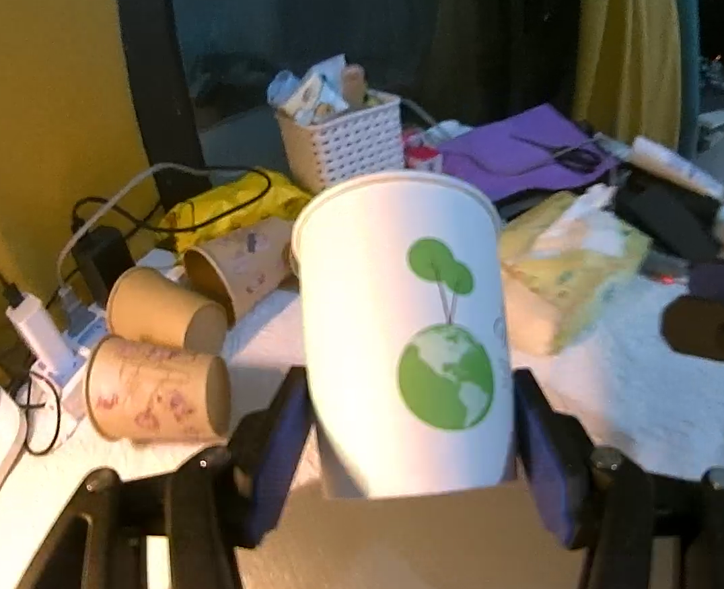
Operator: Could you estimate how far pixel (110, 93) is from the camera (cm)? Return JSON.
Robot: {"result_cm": 26.4}
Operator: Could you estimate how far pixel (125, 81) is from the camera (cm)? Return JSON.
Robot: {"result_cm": 27.2}
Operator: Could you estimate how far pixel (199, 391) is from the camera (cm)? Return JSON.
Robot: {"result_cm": 21.9}
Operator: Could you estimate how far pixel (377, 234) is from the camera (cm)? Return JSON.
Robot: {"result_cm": 10.7}
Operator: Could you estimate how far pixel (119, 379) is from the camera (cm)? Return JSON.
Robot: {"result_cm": 21.4}
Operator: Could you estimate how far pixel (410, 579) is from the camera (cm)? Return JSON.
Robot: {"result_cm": 16.5}
